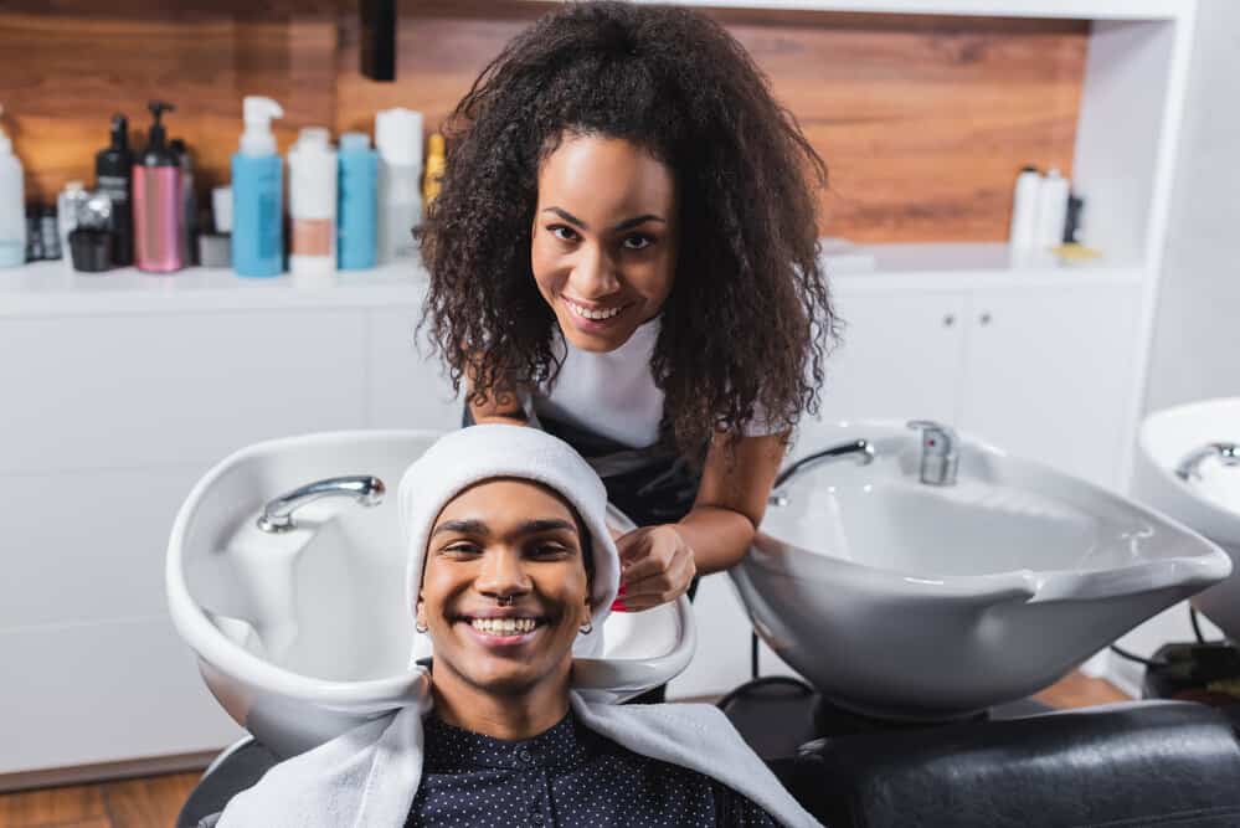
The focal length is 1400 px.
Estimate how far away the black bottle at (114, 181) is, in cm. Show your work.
Opposite edges: (116, 113), (116, 266)
Physical span ≈ 24.8 cm
Span in pixels = 266 - 113 = 153 px
Distance from the camera = focal length · physical span / span in pixels = 1400 · 24.8 / 153 = 226.9 cm
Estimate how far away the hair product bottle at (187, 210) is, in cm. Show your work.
Opposite edges: (180, 138), (194, 265)
Physical span ≈ 21.3 cm
Span in pixels = √((194 - 180)² + (265 - 138)²) = 128 px
Distance from the camera = focal length · physical span / span in pixels = 1400 · 21.3 / 128 = 233.0 cm
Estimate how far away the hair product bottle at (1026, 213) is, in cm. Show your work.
Opposite edges: (1030, 166), (1018, 250)
Physical span ≈ 17.8 cm
Span in pixels = √((1030 - 1018)² + (250 - 166)²) = 85 px
Distance from the camera = focal length · physical span / span in pixels = 1400 · 17.8 / 85 = 293.2 cm
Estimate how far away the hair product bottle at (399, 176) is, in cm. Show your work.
Opposite edges: (399, 108), (399, 259)
Physical span ≈ 26.1 cm
Span in pixels = 259 - 108 = 151 px
Distance from the camera = focal length · physical span / span in pixels = 1400 · 26.1 / 151 = 242.0 cm
